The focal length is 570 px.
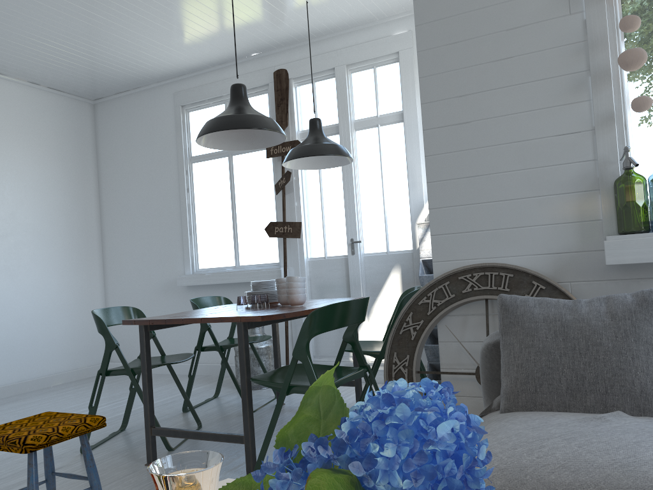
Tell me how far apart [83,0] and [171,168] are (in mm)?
2408

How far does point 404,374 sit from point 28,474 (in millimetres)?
1836

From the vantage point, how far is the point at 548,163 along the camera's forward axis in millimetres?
2874

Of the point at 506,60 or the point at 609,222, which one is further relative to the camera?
the point at 506,60

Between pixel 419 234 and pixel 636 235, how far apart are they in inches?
96.7

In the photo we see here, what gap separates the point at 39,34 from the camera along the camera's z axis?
558 cm

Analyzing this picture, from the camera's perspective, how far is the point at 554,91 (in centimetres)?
286

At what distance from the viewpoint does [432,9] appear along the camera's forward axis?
314 cm

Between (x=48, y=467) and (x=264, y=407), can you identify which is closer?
(x=48, y=467)

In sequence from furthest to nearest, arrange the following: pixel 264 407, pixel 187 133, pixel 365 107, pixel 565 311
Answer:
pixel 187 133 → pixel 365 107 → pixel 264 407 → pixel 565 311

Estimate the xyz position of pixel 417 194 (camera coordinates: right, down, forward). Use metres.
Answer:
(0.90, -0.60, 5.61)

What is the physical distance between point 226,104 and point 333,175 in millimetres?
1697

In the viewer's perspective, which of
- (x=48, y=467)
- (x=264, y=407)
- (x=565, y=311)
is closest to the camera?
(x=565, y=311)

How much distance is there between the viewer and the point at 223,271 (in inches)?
265

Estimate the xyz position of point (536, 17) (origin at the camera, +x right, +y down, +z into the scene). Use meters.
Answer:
(1.08, -1.22, 2.89)

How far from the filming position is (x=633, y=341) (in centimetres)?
216

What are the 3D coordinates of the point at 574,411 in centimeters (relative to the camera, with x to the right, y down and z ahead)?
(95, 60, 217)

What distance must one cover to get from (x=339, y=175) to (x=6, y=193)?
383 cm

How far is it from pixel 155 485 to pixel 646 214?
5673mm

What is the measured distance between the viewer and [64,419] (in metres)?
2.59

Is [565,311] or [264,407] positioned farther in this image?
[264,407]

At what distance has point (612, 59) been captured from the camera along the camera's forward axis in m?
2.76

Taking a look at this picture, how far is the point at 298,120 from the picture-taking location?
6.31 meters
